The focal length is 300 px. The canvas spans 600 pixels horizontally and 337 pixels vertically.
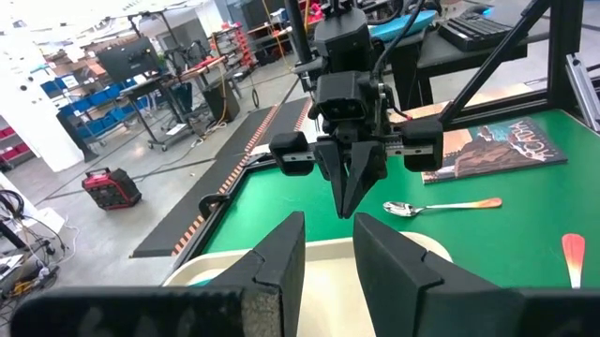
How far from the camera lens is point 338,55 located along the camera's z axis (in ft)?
1.19

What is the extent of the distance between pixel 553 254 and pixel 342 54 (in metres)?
0.44

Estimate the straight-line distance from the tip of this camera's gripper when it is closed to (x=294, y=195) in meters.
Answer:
0.72

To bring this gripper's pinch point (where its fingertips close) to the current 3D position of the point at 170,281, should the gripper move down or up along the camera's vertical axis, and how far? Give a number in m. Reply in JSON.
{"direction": "down", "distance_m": 0.185}

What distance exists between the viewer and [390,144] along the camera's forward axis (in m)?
0.35

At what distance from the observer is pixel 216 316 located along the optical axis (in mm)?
36

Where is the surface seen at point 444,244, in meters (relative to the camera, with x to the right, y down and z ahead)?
(0.250, 0.128, 0.532)

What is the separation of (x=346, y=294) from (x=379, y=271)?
44.4cm

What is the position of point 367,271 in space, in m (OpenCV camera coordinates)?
(0.019, 0.030, 0.090)

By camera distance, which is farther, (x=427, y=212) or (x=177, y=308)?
(x=427, y=212)

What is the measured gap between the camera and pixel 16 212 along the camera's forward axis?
290.9 cm

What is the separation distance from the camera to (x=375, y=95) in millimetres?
349

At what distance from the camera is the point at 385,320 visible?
7.8 centimetres

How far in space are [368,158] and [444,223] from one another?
0.34 metres

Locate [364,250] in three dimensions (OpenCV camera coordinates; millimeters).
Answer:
(19, 24, 92)

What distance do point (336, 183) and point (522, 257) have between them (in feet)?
1.15

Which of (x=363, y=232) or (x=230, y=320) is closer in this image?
(x=230, y=320)

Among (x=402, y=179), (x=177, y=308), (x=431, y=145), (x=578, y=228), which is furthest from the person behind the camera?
(x=402, y=179)

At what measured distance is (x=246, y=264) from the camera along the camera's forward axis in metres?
0.07

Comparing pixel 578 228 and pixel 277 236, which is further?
pixel 578 228

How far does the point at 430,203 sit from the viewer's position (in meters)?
0.65

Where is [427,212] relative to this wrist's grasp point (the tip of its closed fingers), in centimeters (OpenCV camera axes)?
(24.6, 6.5, 51.5)

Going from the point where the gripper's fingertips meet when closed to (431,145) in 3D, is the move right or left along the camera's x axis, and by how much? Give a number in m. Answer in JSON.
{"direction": "right", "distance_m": 0.132}

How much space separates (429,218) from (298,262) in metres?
0.59

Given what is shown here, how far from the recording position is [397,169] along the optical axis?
2.666ft

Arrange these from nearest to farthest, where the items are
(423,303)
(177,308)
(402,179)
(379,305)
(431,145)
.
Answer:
(177,308) → (423,303) → (379,305) → (431,145) → (402,179)
